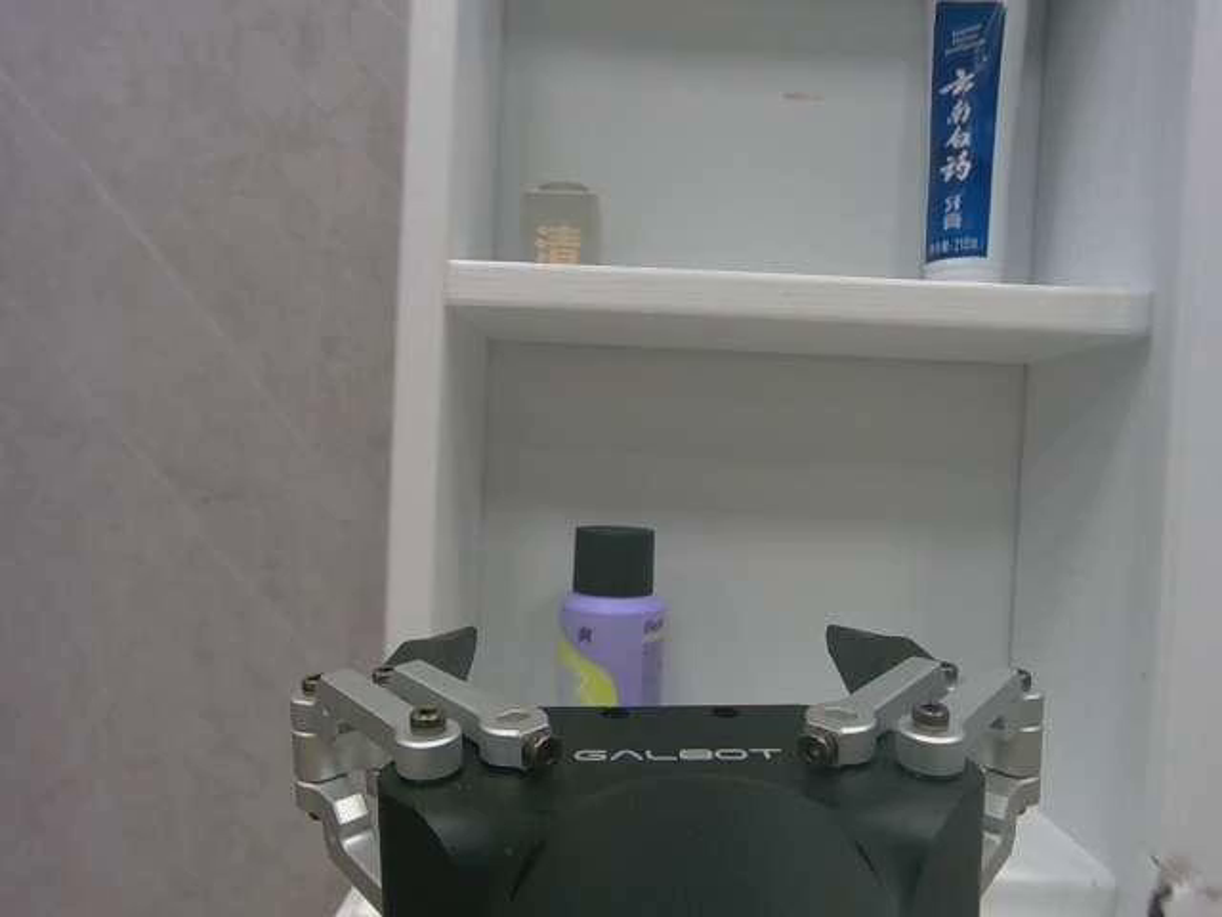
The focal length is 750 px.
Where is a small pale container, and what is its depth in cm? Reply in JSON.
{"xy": [558, 209], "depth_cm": 31.6}
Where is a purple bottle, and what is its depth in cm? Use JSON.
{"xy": [613, 616], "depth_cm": 30.2}
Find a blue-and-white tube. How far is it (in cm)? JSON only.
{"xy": [978, 39], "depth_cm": 33.3}
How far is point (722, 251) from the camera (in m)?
0.370
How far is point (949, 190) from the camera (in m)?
0.340
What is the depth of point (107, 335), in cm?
38.2
